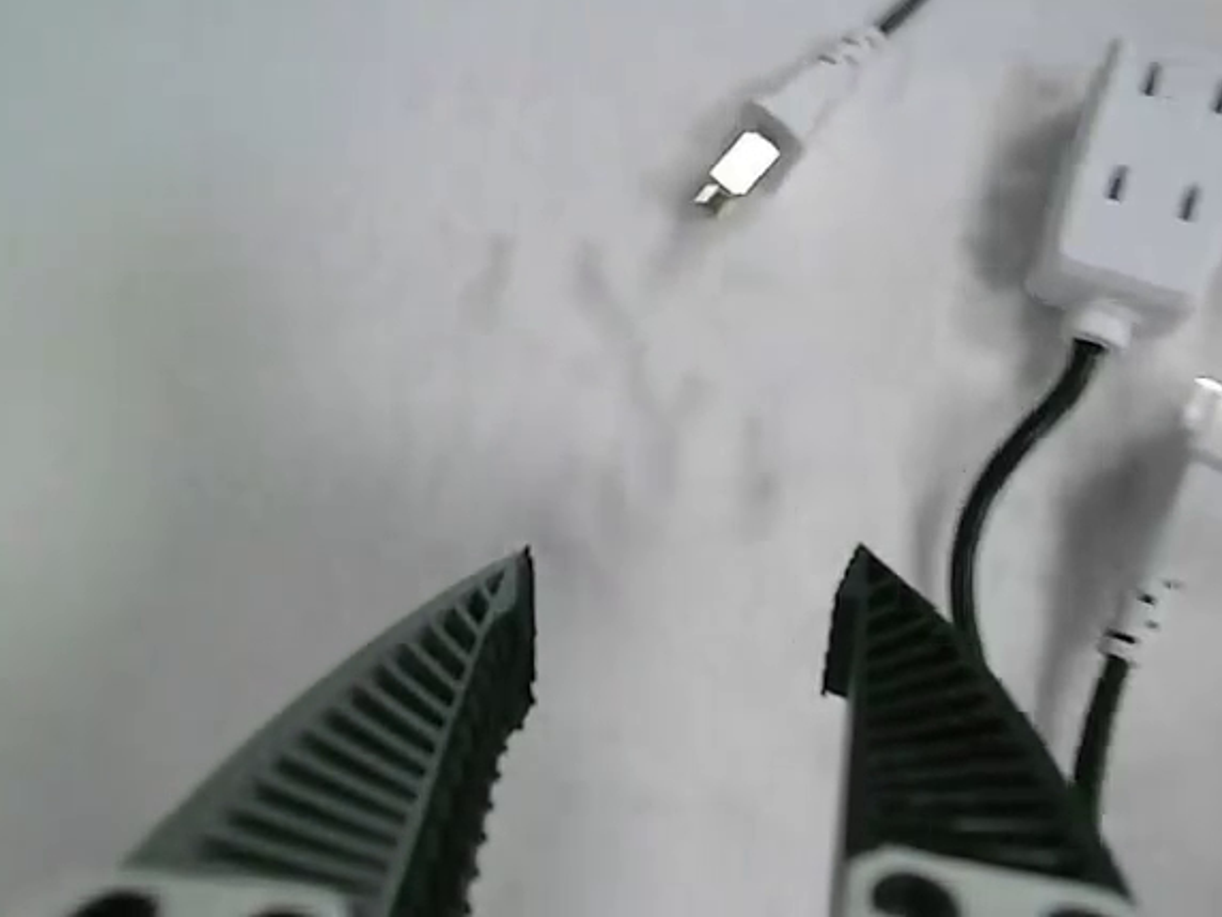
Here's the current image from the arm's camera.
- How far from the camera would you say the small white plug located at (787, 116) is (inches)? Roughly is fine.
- Its depth is about 6 inches.
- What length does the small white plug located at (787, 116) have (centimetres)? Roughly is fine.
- Probably 4 centimetres.
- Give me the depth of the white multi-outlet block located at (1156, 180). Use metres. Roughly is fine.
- I'd estimate 0.15 metres.
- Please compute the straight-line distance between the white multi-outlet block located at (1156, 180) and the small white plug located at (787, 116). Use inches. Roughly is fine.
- I'd say 2 inches.
